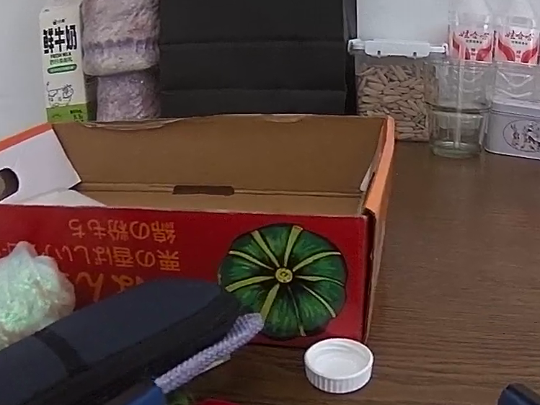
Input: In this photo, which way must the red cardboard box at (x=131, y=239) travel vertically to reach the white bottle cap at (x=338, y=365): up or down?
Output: down
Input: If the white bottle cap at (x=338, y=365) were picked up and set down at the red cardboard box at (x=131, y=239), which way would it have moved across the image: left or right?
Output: left
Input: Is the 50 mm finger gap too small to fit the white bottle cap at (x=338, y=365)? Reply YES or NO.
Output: NO
